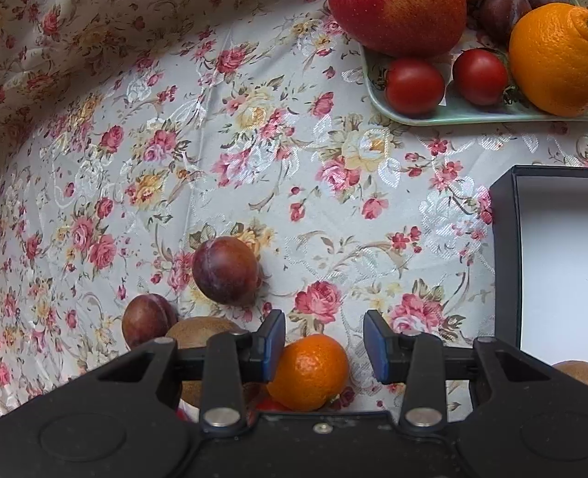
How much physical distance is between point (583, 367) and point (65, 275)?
13.84 inches

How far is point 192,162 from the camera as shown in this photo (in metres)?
0.214

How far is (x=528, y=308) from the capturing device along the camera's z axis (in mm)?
154

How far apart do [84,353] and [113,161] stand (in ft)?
0.493

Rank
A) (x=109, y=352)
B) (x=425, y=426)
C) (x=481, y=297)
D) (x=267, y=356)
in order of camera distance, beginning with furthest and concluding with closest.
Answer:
(x=109, y=352) → (x=481, y=297) → (x=267, y=356) → (x=425, y=426)

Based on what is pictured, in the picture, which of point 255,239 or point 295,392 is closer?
point 295,392

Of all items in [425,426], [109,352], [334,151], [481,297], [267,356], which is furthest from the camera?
[109,352]

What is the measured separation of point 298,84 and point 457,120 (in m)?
0.101

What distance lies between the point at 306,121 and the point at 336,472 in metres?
0.189

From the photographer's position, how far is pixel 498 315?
152 mm

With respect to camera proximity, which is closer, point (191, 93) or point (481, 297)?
point (481, 297)

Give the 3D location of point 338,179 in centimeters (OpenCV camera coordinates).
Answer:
(2.5, -3.4, 19.0)

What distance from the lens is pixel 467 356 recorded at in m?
0.083

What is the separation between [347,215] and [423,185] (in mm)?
46

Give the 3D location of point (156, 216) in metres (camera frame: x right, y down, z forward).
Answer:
(-0.092, -0.015, 0.217)

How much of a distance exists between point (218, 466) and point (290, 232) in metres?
0.153

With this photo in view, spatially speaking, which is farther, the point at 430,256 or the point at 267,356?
the point at 430,256

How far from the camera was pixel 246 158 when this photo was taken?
0.206 meters

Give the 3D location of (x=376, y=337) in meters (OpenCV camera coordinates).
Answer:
(0.026, 0.032, 0.106)

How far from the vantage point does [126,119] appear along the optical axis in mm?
237

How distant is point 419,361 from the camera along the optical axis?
76 millimetres

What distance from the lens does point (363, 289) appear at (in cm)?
18.0

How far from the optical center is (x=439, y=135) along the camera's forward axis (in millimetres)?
180
